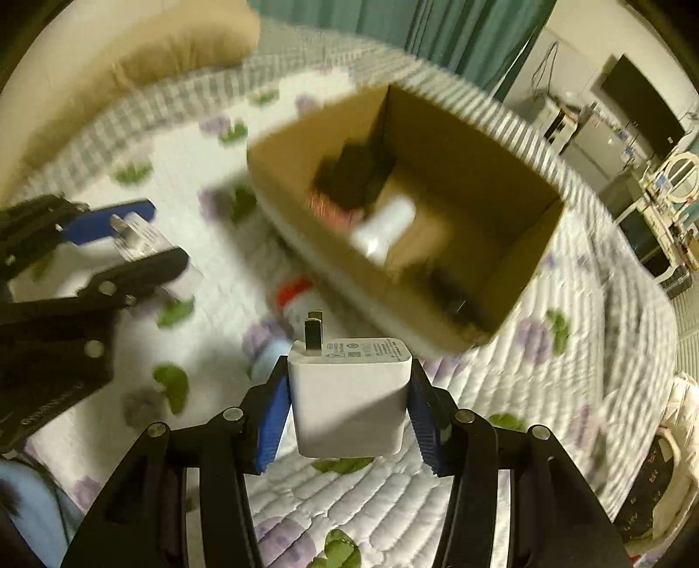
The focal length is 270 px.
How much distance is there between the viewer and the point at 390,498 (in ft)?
0.46

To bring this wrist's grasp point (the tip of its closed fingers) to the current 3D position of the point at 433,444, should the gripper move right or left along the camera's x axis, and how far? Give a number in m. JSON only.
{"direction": "right", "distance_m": 0.022}

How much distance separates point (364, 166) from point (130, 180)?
0.713ft

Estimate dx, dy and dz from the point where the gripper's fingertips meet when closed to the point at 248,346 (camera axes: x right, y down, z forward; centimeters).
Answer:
(-8.5, 0.8, 8.2)

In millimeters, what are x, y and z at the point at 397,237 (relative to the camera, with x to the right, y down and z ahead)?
(48, -55, 260)

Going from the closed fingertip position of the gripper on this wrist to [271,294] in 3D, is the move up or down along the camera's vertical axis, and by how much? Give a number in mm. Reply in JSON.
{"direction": "up", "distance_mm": 35}

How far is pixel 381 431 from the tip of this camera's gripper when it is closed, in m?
0.04

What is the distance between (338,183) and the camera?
235 mm

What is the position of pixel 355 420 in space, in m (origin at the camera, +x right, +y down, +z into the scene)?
(0.002, 0.046, 0.090)

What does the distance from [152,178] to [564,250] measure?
1.577 feet

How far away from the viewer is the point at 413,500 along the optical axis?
13.6cm

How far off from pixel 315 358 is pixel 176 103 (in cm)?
32.6

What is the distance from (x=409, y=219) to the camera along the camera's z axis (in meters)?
0.25

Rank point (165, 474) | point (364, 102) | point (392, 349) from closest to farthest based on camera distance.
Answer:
point (165, 474)
point (392, 349)
point (364, 102)

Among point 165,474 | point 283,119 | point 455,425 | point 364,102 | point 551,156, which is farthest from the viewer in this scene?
point 551,156

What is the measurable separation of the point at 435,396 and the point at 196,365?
0.19 metres

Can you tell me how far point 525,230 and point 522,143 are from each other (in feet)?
0.95

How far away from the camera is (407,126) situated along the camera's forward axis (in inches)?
9.61

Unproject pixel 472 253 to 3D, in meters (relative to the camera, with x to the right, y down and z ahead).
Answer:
(0.130, -0.042, 0.260)

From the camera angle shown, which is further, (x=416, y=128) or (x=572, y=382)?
(x=416, y=128)

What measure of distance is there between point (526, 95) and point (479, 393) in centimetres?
226.2

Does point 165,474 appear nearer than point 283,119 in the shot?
Yes

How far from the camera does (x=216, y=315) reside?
0.701 ft

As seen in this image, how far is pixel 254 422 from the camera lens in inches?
2.67

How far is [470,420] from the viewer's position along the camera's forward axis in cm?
6.6

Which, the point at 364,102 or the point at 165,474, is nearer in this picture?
the point at 165,474

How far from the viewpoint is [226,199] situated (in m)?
0.24
